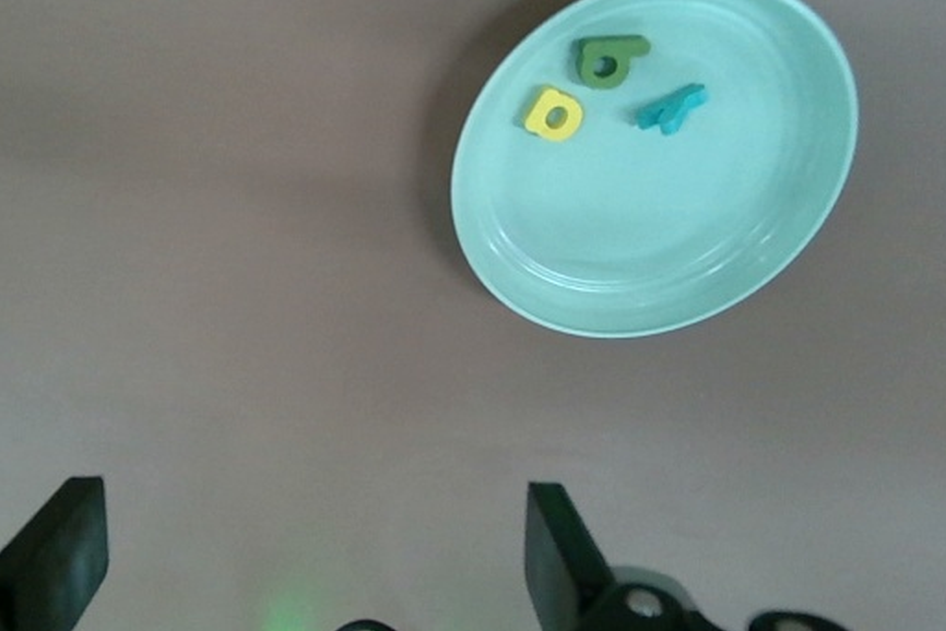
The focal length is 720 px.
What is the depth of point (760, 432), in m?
0.480
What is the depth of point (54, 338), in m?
0.427
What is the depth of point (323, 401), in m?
0.458
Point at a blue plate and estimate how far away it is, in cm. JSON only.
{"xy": [620, 229], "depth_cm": 39.1}
